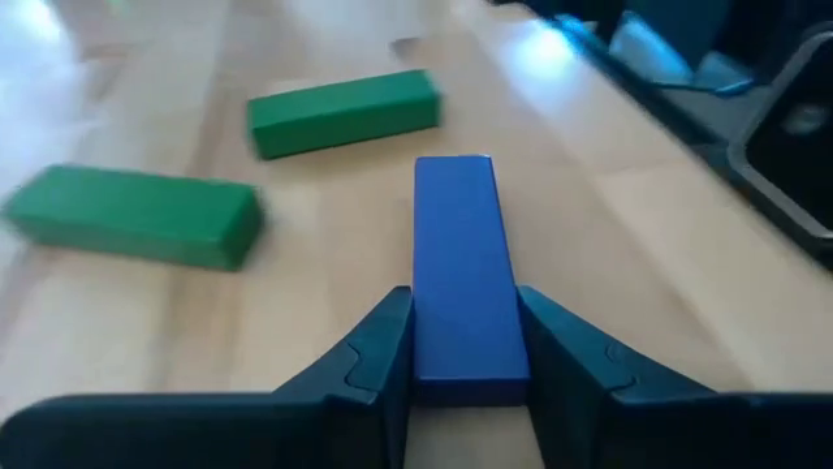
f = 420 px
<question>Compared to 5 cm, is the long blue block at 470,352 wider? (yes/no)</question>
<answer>No.</answer>
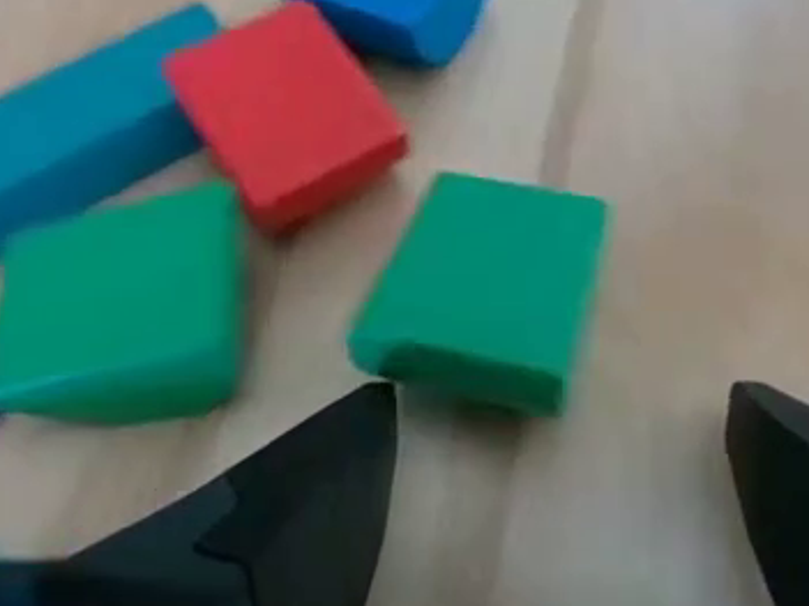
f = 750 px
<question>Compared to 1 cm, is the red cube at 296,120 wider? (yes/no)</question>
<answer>Yes.</answer>
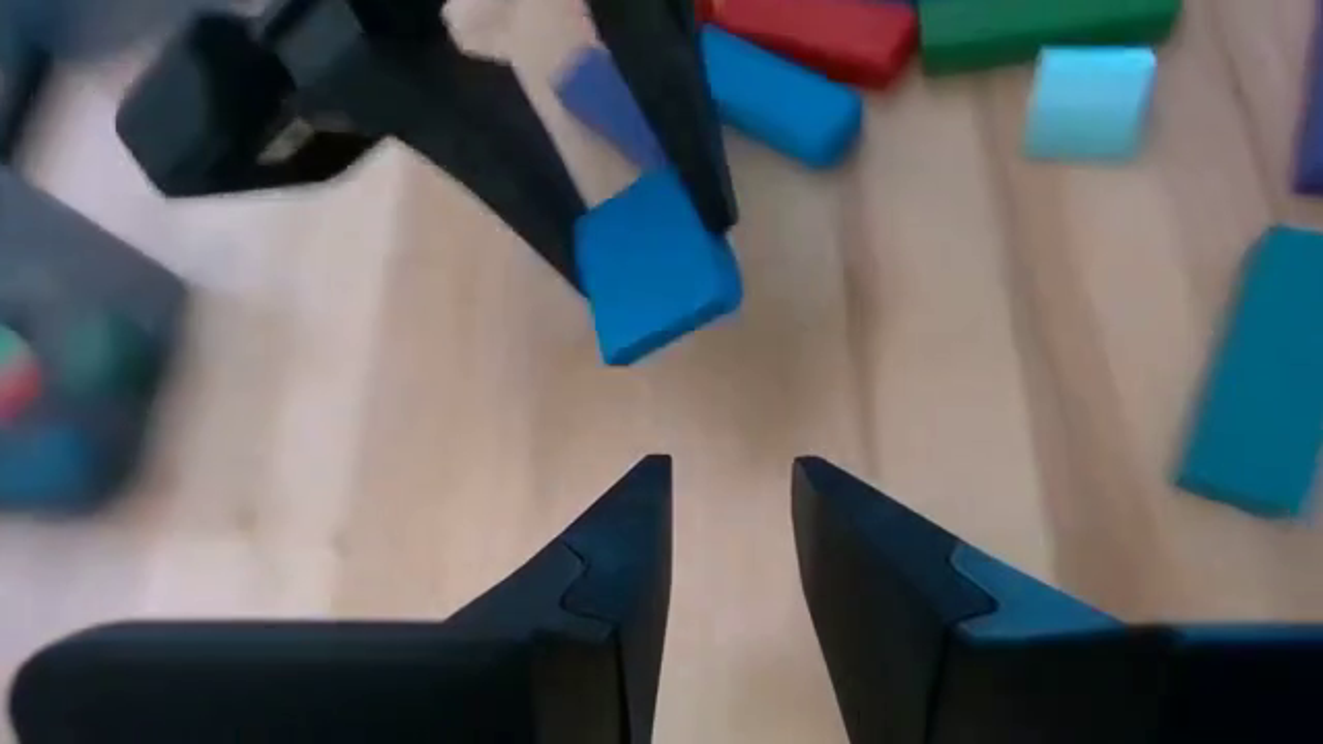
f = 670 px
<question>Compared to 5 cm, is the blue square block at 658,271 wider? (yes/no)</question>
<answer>No.</answer>
